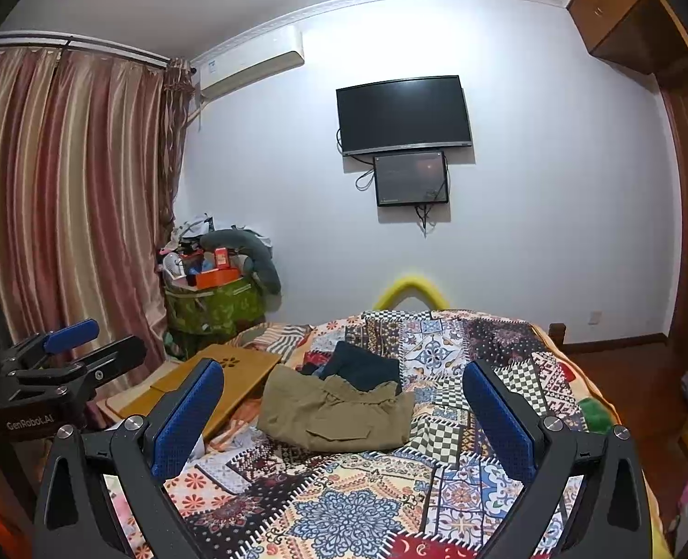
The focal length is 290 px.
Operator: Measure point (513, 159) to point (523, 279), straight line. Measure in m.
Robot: ~0.70 metres
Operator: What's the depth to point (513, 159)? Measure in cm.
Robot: Roughly 130 centimetres.
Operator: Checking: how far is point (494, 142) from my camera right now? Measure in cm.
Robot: 131 centimetres from the camera.
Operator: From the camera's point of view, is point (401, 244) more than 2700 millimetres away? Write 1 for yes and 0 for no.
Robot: 0
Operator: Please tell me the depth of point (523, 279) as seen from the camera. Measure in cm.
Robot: It's roughly 144 centimetres from the lens.
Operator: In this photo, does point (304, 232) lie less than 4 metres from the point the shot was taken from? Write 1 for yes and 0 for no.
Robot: 1
